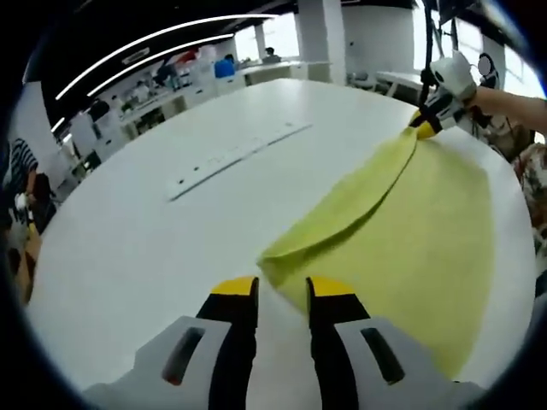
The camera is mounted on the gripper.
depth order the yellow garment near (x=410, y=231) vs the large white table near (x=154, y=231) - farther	The large white table
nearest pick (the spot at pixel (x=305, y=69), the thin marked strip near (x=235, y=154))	The thin marked strip near (x=235, y=154)
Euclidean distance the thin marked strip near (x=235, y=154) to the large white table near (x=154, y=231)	6.9 inches
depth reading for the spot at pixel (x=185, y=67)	152.4 inches
